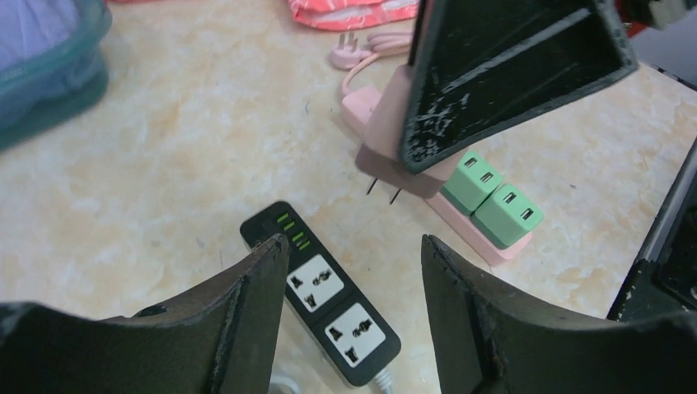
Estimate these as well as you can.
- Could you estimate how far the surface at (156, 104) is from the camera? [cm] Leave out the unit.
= 38.7
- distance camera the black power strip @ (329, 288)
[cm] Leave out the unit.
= 27.7
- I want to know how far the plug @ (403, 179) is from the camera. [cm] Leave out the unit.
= 15.4
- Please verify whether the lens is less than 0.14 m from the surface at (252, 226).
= No.
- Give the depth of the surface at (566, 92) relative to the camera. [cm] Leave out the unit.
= 10.9
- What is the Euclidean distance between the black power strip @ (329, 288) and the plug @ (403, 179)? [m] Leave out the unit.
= 0.151
